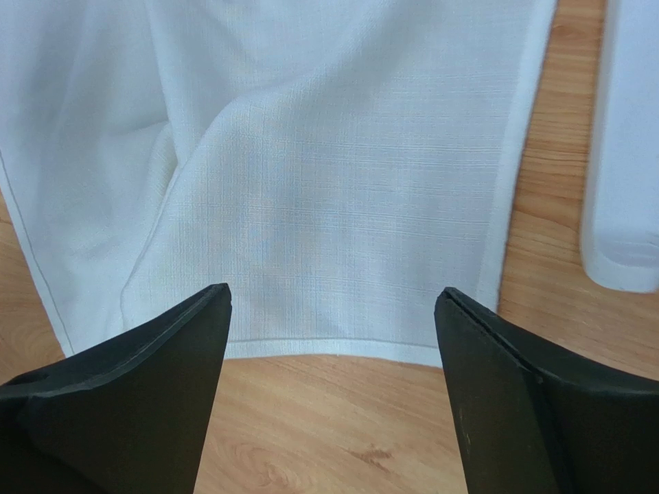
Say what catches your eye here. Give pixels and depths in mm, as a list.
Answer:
- flat base bar (636, 154): 184 mm
- hem (331, 344): 254 mm

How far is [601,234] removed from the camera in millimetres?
187

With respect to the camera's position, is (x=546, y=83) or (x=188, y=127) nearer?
(x=546, y=83)

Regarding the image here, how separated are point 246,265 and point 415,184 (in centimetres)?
11.3

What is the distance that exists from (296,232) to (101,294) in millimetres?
158

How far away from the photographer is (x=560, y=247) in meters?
0.21

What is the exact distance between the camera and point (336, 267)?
25.2 centimetres

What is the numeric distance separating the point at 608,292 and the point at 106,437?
0.706 ft

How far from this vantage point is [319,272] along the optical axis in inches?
10.06

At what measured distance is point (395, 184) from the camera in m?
0.24

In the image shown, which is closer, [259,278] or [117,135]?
[259,278]

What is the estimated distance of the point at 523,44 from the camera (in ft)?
0.71

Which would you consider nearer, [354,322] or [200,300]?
[200,300]

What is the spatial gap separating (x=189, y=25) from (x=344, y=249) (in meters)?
0.18

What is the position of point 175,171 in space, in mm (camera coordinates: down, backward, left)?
(-49, -290, 101)

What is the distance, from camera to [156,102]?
0.966 feet

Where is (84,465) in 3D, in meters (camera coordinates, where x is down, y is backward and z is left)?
(0.033, -0.067, 0.037)

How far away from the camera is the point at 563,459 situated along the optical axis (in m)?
0.07
